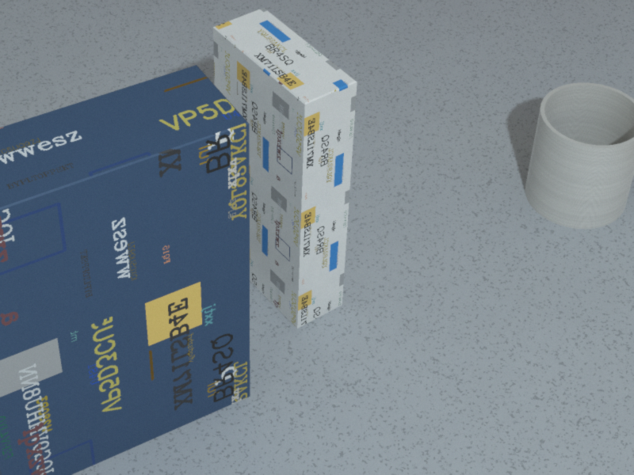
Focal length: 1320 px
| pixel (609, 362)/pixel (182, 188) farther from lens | Pixel (609, 362) |
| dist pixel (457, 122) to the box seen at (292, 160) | 0.292 meters |
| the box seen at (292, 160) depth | 0.793 meters |
